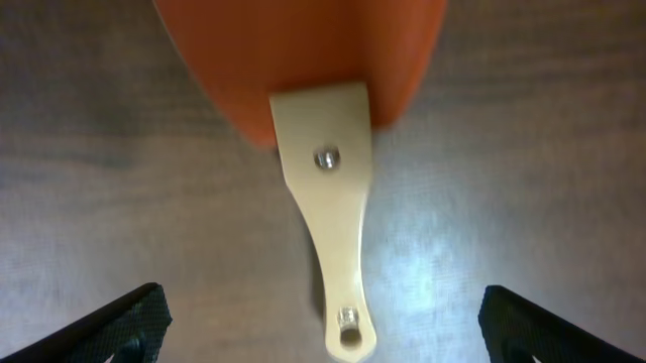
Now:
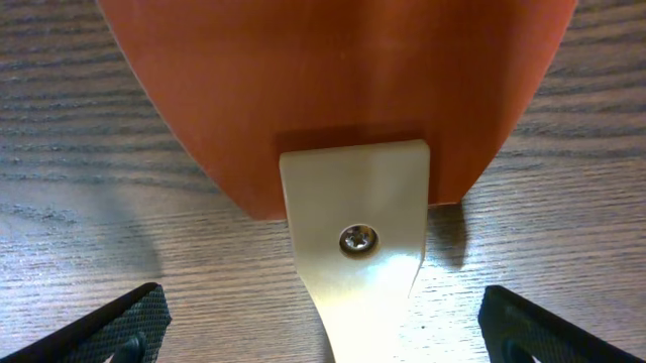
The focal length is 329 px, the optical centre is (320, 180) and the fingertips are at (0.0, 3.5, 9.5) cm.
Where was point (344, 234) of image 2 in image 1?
[317, 154]
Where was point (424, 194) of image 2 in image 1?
[367, 121]
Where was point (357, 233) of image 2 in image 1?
[326, 154]
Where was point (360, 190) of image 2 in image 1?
[325, 119]
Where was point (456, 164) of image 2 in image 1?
[388, 99]
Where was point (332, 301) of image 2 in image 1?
[311, 204]
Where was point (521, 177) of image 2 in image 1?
[445, 112]
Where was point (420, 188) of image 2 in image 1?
[364, 116]
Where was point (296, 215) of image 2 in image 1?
[283, 138]
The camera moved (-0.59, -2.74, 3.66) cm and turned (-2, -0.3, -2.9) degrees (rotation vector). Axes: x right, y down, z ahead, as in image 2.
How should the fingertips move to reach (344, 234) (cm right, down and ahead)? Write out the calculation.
Same point in image 1: (317, 154)
Lens distortion: small
Without the rotation = (317, 154) rotated by (2, 0.3, 2.9) degrees = (320, 142)
Shift in y = 142 - 234 = -92 px
Pixels from centre = 142 - 180 = -38 px
Depth = (focal length · move down - pixels from centre · move ahead) / shift = (329 · (-2.74) - (-38) · 3.66) / (-92) = (-901.46 - (-139.08)) / (-92) = -762.38 / (-92) = 8.3 cm
Right of the camera = (x - centre x) · depth / focal length = (344 - 320) · 8.3 / 329 = 0.6 cm
Down from the camera = (y - centre y) · depth / focal length = (234 - 180) · 8.3 / 329 = 1.4 cm
From the fingertips = (right, down, depth) - fingertips = (0.6, 1.4, 8.3) - (0.0, 3.5, 9.5) = (0.6, -2.1, -1.2) cm
Between the fingers? no
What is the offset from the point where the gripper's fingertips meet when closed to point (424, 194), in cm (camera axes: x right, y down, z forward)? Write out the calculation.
Same point in image 1: (367, 121)
Lens distortion: small
Without the rotation = (367, 121) rotated by (2, 0.3, 2.9) degrees = (372, 112)
Shift in y = 112 - 194 = -82 px
Pixels from centre = 112 - 180 = -68 px
Depth = (focal length · move down - pixels from centre · move ahead) / shift = (329 · (-2.74) - (-68) · 3.66) / (-82) = (-901.46 - (-248.88)) / (-82) = -652.58 / (-82) = 8.0 cm
Right of the camera = (x - centre x) · depth / focal length = (424 - 320) · 8.0 / 329 = 2.5 cm
Down from the camera = (y - centre y) · depth / focal length = (194 - 180) · 8.0 / 329 = 0.3 cm
From the fingertips = (right, down, depth) - fingertips = (2.5, 0.3, 8.0) - (0.0, 3.5, 9.5) = (2.5, -3.2, -1.5) cm
Between the fingers? no
